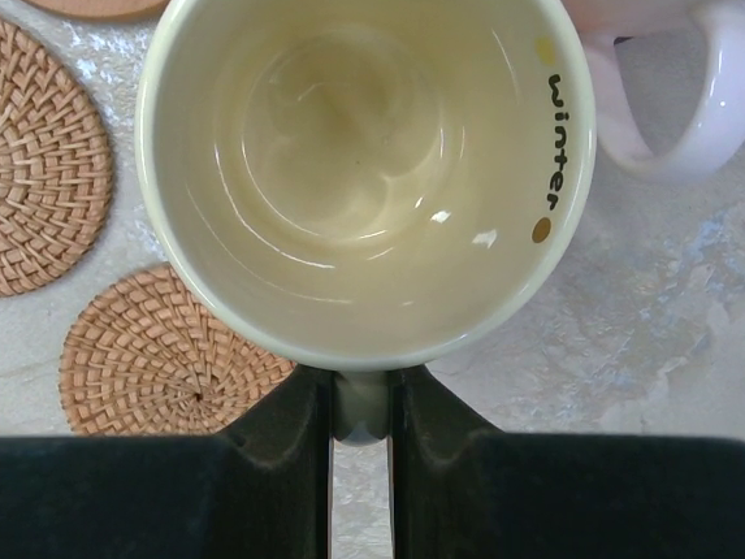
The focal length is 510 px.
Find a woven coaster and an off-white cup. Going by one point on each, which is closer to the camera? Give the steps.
Woven coaster: at (26, 159), depth ≈ 17.0 cm
Off-white cup: at (347, 307), depth ≈ 12.5 cm
Compare the depths: 12.5 < 17.0
Closer: off-white cup
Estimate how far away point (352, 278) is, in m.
0.14
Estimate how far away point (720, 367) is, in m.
0.24
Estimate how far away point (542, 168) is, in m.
0.10
